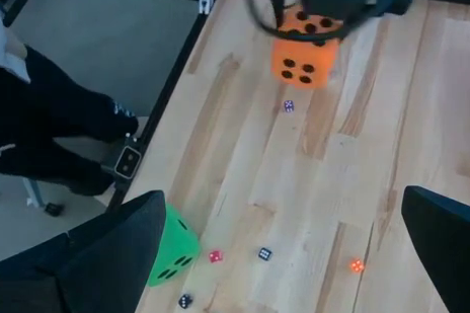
The separation between the fingertips and the bright green die at (179,248) measures 345 mm.
The separation between the fingertips and the orange die at (301,60) measures 341 mm.
